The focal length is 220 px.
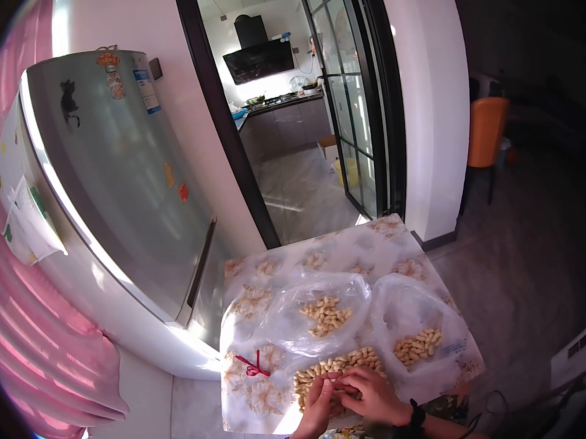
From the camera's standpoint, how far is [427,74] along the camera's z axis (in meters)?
0.64

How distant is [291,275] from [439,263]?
1004mm

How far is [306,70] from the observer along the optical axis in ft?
8.67

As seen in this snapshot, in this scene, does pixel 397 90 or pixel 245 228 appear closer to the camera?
pixel 397 90

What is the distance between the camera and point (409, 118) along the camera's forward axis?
82.9cm

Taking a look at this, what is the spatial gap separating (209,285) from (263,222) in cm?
46.5

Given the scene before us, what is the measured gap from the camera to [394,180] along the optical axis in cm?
105.3

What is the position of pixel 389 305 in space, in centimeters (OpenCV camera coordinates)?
(23.6, 21.5, 48.9)

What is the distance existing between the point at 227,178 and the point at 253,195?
0.14m

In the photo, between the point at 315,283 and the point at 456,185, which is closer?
the point at 315,283

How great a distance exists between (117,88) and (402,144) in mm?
1112

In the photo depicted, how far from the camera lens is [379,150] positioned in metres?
1.01

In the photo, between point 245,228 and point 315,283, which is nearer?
point 315,283

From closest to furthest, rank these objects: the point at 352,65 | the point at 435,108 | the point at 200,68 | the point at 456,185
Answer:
1. the point at 200,68
2. the point at 435,108
3. the point at 456,185
4. the point at 352,65

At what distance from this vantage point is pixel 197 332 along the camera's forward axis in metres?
0.56

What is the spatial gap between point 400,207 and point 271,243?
71.8cm

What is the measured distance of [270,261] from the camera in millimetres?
755

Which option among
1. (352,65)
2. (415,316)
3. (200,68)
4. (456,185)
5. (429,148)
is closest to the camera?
(415,316)

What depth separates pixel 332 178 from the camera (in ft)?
7.28

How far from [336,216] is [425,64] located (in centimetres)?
134.2

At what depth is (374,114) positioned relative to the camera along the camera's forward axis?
2.982 feet

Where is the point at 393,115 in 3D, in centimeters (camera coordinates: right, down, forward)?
(44.3, -46.2, 84.9)

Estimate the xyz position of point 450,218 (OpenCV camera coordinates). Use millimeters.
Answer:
(910, 1, 1064)
